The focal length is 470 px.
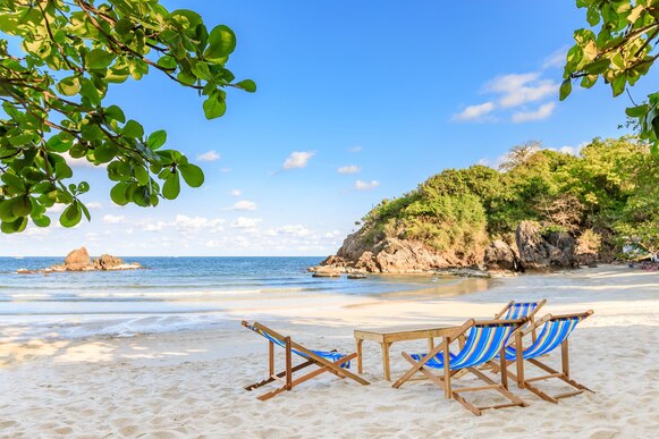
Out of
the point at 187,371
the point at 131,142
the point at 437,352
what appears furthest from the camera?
the point at 187,371

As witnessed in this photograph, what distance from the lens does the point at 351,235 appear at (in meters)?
50.2

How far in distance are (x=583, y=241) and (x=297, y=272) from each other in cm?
2666

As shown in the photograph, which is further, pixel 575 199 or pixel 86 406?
pixel 575 199

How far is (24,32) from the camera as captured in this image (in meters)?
1.31

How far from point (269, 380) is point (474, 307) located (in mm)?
9975

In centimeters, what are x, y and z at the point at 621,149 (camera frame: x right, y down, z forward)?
(2095, -505, 3319)

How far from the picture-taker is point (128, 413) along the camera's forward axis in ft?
14.1

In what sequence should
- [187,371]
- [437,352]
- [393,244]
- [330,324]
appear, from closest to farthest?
1. [437,352]
2. [187,371]
3. [330,324]
4. [393,244]

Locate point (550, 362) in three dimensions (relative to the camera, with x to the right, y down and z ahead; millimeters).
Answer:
(2779, 1795, 5793)

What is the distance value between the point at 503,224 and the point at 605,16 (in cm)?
4232

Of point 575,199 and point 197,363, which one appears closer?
point 197,363

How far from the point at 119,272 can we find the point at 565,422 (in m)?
55.1

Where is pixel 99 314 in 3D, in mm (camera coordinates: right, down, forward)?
(-7076, 2932, 14389)

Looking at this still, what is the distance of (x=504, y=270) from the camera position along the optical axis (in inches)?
1293

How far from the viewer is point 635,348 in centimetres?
611

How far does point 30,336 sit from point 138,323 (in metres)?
2.40

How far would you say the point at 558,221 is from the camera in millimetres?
35791

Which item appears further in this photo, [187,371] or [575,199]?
[575,199]

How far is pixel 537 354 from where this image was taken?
14.2 feet

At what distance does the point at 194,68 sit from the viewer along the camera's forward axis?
986 mm

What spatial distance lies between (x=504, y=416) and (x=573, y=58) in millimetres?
3221

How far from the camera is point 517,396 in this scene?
431cm
